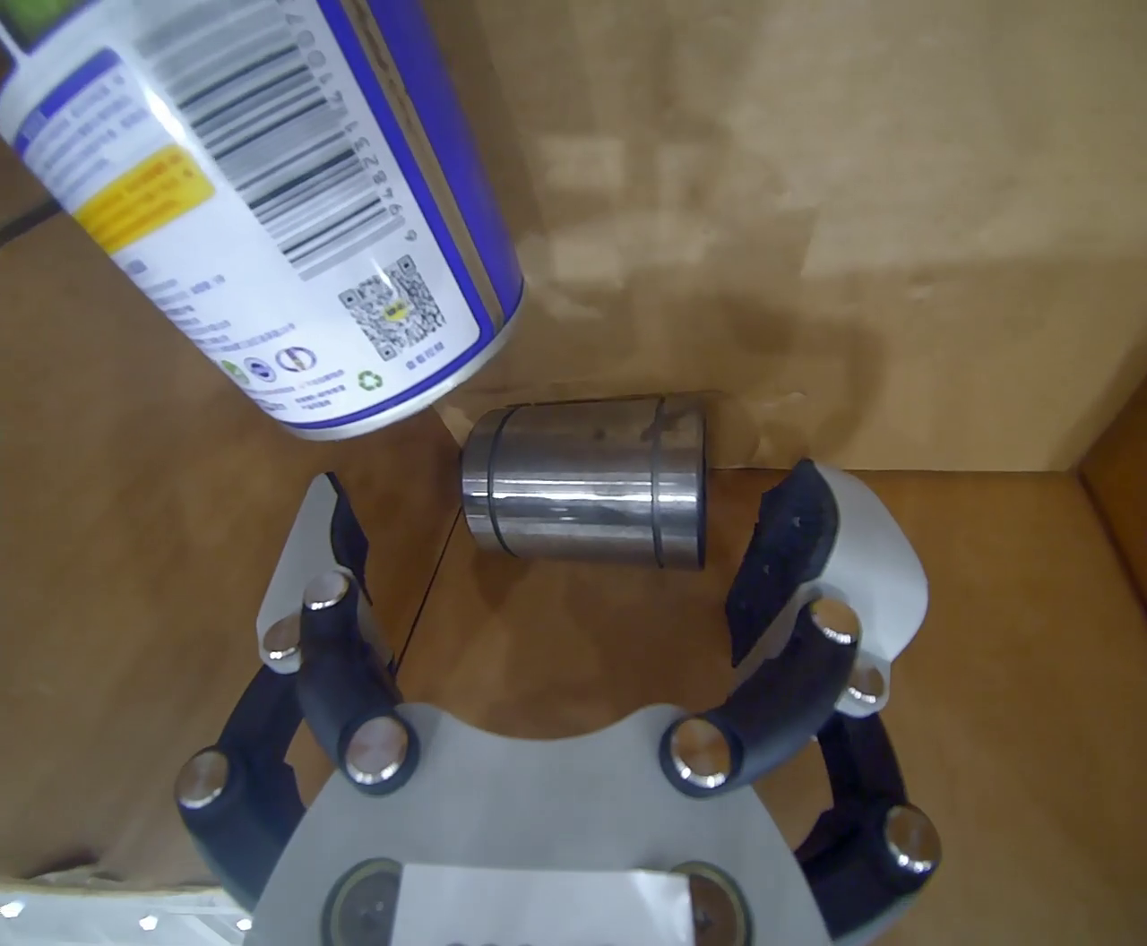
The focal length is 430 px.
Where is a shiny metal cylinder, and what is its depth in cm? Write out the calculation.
Pixel: (582, 503)
Endpoints: (461, 481), (706, 481)
Apparent span = 706 − 461 = 245 px
Actual span ≈ 7.5 cm
Depth = focal length × actual span ÷ apparent span = 430 × 7.5 ÷ 245 = 13.2 cm
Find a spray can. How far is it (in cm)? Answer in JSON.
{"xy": [261, 197], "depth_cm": 5.1}
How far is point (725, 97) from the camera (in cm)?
7.7
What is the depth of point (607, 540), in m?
0.127
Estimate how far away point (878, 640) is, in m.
0.070
